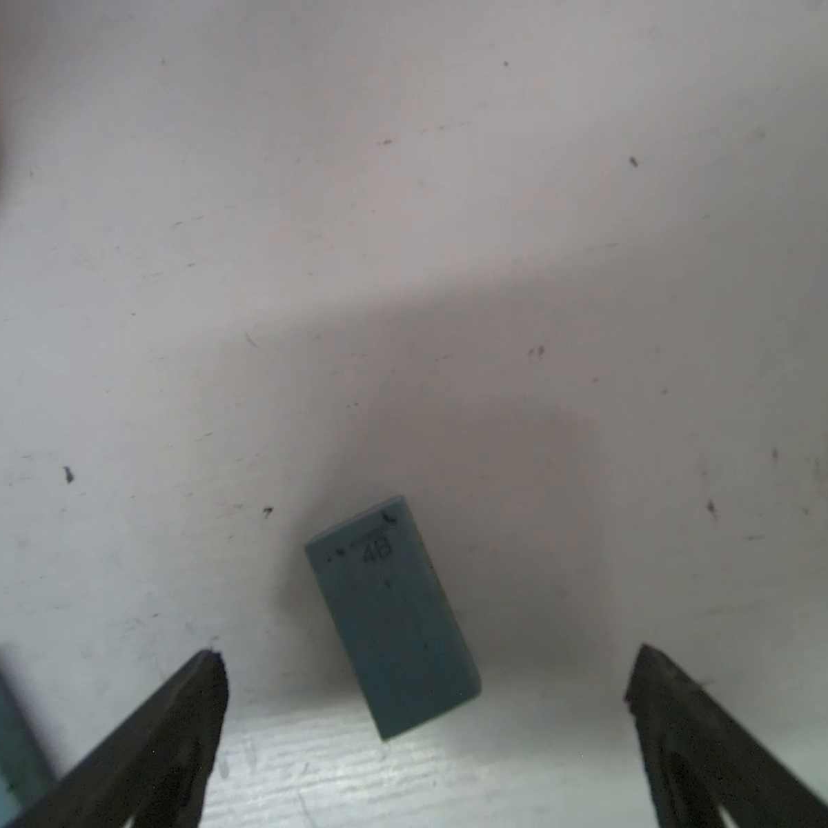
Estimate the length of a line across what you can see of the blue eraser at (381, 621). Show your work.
Physical span ≈ 2.5 cm
Opposite edges: (340, 639), (444, 595)
Span in pixels = sqrt((444 - 340)^2 + (639 - 595)^2) = 113 px
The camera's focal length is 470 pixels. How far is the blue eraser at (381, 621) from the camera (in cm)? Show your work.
Distance from the camera = focal length * physical span / span in pixels = 470 * 2.5 / 113 = 10.4 cm
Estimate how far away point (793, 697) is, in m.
0.11
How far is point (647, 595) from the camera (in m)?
0.11
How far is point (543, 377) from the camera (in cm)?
11.5
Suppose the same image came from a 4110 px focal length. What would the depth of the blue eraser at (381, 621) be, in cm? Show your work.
Distance from the camera = focal length * physical span / span in pixels = 4110 * 2.5 / 113 = 90.9 cm
